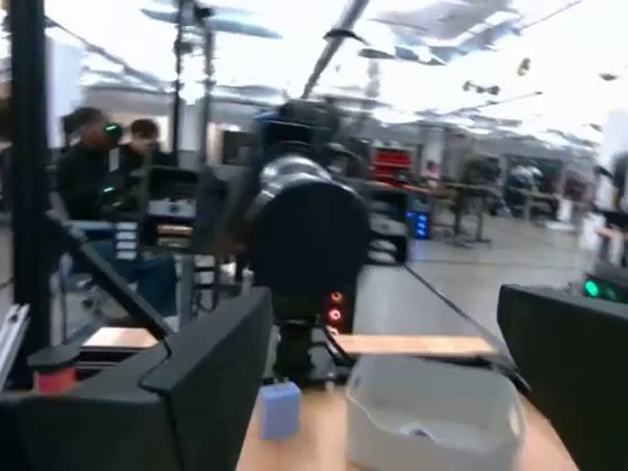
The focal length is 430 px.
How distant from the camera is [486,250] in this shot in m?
5.34

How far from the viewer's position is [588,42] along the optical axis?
4.31 metres

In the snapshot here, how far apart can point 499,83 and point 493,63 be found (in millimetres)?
239

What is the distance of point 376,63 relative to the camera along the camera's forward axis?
16.583ft

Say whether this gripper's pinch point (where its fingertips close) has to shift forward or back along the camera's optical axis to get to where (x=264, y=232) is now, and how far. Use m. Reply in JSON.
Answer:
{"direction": "forward", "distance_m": 0.109}

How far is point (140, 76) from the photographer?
178.49 inches

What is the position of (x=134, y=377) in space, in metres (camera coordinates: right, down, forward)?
(-0.026, 0.021, 0.064)

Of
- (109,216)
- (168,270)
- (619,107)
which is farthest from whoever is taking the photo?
(619,107)

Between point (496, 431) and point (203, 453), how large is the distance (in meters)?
0.56

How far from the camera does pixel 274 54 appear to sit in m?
4.47

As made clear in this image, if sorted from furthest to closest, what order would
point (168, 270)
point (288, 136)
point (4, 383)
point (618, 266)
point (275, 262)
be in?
point (618, 266)
point (168, 270)
point (4, 383)
point (288, 136)
point (275, 262)

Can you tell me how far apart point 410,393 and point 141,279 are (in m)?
1.89

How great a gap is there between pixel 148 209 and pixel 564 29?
18.268 feet

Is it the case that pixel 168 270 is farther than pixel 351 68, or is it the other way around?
pixel 351 68

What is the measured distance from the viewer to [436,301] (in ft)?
12.15

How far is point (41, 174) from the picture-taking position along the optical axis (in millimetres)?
575

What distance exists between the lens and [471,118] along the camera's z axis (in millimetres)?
5074

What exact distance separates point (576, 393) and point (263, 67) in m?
4.83

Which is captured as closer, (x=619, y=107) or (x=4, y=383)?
(x=4, y=383)

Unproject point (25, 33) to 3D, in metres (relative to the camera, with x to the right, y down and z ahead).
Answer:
(-0.350, -0.247, 0.545)

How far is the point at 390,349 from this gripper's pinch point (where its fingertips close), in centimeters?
71.0

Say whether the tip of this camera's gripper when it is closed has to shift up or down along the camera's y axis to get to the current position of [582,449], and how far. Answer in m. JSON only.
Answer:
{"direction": "down", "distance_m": 0.021}

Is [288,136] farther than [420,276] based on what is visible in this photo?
No

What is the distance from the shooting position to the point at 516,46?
187.42 inches

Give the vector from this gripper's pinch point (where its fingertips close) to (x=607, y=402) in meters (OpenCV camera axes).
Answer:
(0.028, 0.010, -0.042)

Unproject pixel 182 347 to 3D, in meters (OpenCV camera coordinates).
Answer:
(-0.022, 0.019, 0.074)

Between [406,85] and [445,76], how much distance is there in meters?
0.49
